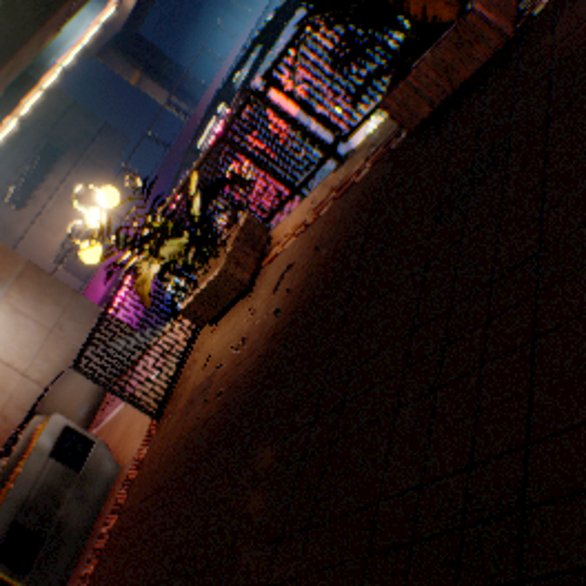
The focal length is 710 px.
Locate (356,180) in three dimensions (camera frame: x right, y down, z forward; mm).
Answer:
(553, -1042, 7190)

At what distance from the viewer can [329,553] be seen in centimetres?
354

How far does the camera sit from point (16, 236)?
4759 centimetres

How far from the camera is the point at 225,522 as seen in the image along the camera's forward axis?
15.8 ft

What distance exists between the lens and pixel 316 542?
12.2 ft

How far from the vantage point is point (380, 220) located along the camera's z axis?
19.5 feet

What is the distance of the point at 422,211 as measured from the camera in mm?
5310

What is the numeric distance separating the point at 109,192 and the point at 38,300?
990cm

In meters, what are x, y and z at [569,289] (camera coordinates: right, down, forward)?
(1.18, 0.01, 3.35)

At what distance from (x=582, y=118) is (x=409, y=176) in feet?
6.18

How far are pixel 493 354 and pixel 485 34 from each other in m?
3.12

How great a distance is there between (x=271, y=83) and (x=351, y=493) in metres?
5.23

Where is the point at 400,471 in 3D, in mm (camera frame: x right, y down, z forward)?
(502, 885, 3499)

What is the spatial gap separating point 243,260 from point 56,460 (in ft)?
10.5

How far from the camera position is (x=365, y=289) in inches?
209

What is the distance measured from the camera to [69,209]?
51.9 m

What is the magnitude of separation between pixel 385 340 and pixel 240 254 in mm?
3907

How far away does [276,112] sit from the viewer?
7795mm
